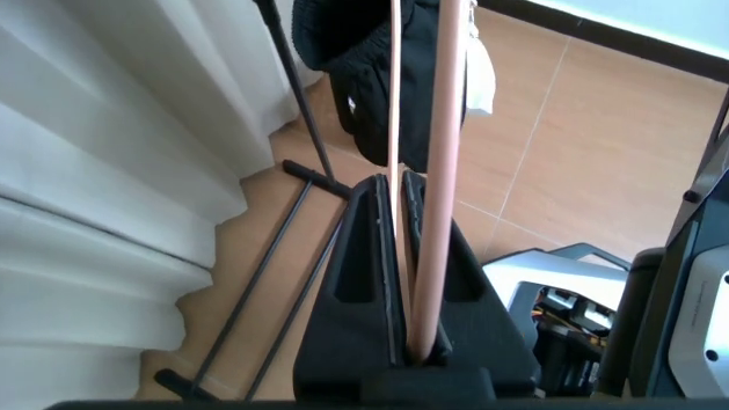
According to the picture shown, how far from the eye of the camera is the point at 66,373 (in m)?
0.86

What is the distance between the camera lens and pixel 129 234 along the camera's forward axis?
0.82 m

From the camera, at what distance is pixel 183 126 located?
96.4 centimetres

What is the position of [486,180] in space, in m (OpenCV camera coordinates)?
(0.417, -0.086, 1.302)

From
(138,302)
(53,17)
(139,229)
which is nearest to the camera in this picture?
(53,17)

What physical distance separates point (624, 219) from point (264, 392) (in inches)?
49.09

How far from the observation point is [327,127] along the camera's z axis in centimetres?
140.8

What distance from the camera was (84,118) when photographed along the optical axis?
662 millimetres

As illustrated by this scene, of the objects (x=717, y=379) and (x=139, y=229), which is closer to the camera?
(x=717, y=379)

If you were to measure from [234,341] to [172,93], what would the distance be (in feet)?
2.46

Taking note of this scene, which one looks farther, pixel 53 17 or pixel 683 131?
pixel 683 131

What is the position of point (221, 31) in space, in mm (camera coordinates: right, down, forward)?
(-353, -429, 934)

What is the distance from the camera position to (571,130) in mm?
1346

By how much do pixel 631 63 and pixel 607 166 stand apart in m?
0.46

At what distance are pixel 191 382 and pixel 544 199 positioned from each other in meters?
1.26

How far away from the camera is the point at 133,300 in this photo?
99.5cm

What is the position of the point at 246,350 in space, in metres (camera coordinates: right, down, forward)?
(-0.364, 0.449, 1.165)

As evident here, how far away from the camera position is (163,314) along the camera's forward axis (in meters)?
1.11

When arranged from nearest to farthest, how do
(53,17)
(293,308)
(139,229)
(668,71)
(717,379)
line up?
(717,379), (53,17), (139,229), (293,308), (668,71)

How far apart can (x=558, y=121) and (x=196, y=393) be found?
149.1cm

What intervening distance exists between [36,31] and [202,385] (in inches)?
39.24

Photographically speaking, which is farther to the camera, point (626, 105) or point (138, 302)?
point (626, 105)

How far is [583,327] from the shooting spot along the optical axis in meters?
0.96
